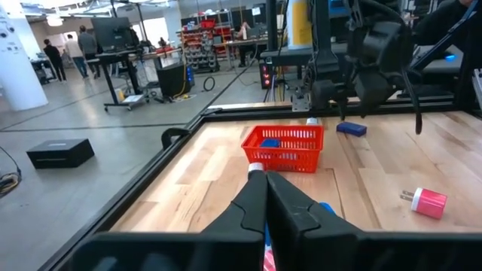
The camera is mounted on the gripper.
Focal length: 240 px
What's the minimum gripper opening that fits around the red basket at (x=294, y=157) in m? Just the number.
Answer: 0.15
